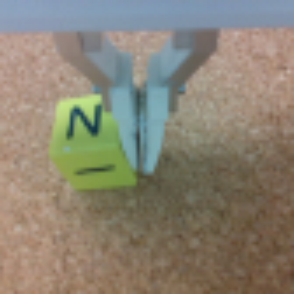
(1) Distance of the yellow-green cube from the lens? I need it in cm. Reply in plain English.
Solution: Maybe 19.5 centimeters.
